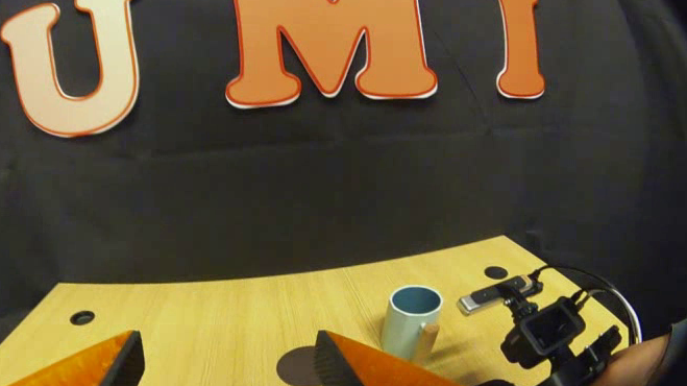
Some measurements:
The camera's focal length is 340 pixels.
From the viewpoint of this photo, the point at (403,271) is 64.1 cm away.
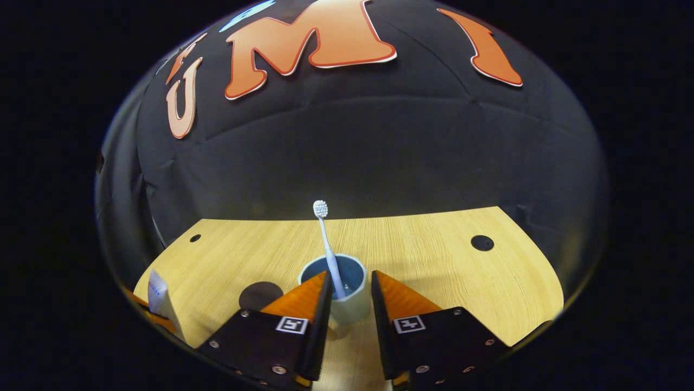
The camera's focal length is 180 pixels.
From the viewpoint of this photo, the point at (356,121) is 27.4 cm away.
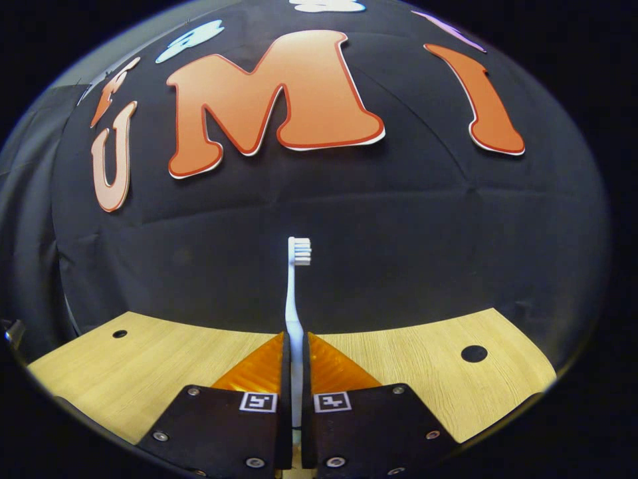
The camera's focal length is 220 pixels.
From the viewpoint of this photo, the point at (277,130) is 25.4 cm away.
